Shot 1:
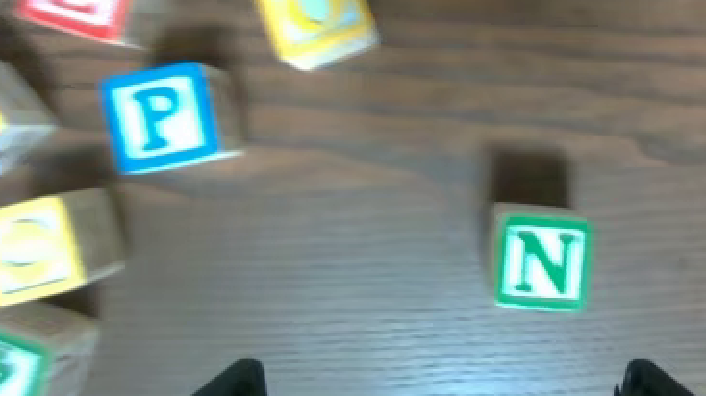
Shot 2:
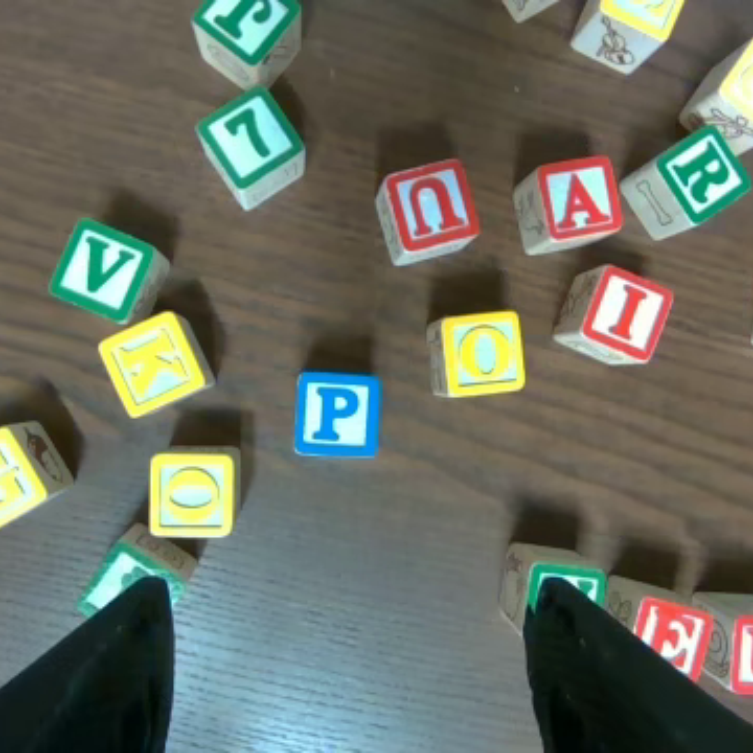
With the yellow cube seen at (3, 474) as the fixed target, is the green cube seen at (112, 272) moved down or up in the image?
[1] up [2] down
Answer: [2] down
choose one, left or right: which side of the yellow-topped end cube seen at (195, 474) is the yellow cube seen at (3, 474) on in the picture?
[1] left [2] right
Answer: [1] left
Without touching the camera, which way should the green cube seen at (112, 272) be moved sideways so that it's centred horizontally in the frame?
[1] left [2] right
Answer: [2] right
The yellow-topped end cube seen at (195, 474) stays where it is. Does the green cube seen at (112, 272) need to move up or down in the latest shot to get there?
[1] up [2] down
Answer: [2] down
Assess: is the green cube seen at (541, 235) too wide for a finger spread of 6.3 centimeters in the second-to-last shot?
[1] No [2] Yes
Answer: [1] No
